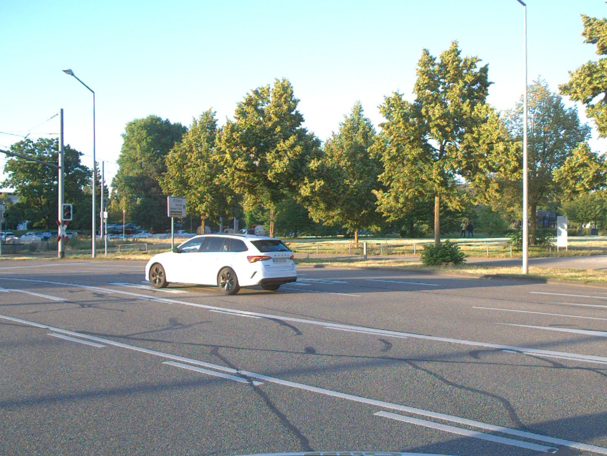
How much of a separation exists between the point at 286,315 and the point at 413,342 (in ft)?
10.5

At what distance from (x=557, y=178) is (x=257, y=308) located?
13.6m

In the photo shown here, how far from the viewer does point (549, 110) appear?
3126 cm

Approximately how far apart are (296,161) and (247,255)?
18128 millimetres

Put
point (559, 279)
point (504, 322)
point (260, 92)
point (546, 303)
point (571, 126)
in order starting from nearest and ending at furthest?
point (504, 322), point (546, 303), point (559, 279), point (571, 126), point (260, 92)

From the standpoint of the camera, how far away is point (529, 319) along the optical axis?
11084mm

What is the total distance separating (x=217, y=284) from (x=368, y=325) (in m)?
6.16

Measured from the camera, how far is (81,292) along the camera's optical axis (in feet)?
52.4

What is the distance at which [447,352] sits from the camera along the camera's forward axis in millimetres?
8046

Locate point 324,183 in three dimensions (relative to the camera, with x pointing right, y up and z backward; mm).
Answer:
(1112, 2216, -32292)

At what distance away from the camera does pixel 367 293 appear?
51.5ft

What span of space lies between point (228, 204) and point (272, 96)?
14829 millimetres

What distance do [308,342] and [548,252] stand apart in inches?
1056

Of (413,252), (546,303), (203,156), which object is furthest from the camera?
(203,156)

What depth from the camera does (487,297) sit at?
15.0 meters

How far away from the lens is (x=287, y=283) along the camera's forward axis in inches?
582

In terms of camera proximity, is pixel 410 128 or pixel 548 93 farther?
pixel 548 93

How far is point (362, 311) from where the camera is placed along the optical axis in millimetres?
12054

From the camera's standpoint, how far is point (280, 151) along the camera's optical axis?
109 ft

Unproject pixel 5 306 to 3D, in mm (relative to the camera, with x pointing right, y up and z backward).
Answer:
(-6084, -1523, -12690)

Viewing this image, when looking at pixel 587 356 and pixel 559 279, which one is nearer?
pixel 587 356

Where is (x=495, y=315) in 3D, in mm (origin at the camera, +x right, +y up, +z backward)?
(3652, -1590, -11567)

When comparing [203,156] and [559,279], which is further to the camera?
[203,156]
